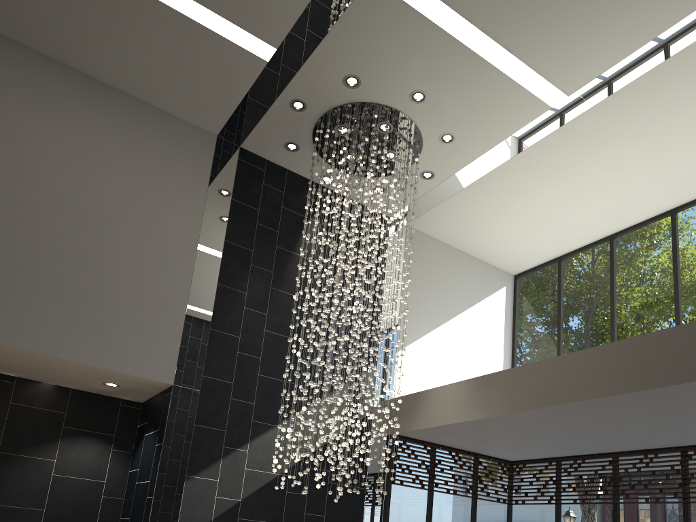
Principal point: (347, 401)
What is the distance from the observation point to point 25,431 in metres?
6.62

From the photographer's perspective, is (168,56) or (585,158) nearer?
(168,56)

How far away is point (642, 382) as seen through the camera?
494 centimetres

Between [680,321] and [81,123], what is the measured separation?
7233 mm

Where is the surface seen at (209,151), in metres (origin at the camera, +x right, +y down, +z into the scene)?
(-1.65, -2.99, 6.99)

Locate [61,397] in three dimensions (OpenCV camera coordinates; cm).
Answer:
(-336, -5, 688)

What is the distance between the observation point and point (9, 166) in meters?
5.75

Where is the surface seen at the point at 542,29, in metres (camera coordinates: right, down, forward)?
(1.74, -3.34, 5.25)

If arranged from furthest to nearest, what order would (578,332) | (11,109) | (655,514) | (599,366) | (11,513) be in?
(578,332) → (655,514) → (11,513) → (11,109) → (599,366)

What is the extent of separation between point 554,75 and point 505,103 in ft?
1.85

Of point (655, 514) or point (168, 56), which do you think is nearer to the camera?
point (168, 56)

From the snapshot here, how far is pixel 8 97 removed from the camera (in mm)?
5842

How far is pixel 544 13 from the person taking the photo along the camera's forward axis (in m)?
5.10

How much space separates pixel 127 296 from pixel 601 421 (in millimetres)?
5122

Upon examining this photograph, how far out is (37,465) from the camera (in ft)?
21.8

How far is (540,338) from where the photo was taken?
9.03 m

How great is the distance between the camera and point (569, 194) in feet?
24.6

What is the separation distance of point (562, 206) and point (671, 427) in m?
3.39

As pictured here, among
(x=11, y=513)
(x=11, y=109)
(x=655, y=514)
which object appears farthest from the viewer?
(x=655, y=514)

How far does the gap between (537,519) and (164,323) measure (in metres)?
5.69

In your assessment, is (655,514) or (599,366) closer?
(599,366)

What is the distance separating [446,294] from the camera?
882 cm

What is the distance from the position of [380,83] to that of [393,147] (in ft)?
3.17
